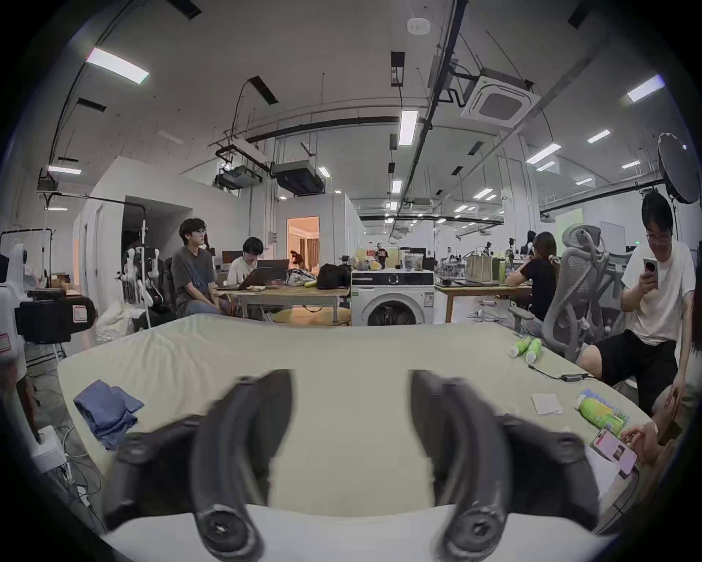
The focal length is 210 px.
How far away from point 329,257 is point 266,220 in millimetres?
2322

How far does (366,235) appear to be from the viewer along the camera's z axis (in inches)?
325.61

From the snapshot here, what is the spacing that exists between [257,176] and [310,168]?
5.747 feet

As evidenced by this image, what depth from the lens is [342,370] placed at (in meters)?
0.64

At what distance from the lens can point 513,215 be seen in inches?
191.53

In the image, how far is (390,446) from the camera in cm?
31.6

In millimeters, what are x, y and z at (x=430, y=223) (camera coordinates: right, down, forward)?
(3282, -2387, 7958)

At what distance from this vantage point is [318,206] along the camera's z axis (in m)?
6.32

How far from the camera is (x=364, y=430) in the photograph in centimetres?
36.5

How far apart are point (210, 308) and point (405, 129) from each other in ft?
13.54

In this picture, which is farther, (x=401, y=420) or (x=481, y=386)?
(x=481, y=386)

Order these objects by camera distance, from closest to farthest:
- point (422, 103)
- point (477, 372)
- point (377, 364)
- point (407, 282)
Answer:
1. point (477, 372)
2. point (377, 364)
3. point (407, 282)
4. point (422, 103)

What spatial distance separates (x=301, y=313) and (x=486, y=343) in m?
1.57

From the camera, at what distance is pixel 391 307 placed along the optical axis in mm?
1454

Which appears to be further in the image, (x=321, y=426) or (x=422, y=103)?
(x=422, y=103)

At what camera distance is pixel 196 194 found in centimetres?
397.7

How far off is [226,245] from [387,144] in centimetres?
633.9

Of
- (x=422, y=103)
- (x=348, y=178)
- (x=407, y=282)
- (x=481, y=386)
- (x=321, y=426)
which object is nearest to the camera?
(x=321, y=426)

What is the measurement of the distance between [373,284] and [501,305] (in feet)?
12.35

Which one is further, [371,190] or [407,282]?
[371,190]

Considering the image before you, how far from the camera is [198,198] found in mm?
4060

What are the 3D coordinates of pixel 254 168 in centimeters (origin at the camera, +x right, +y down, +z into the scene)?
(-295.4, -346.6, 535.1)

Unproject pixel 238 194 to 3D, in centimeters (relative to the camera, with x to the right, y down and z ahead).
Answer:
(-362.4, -281.4, 574.2)
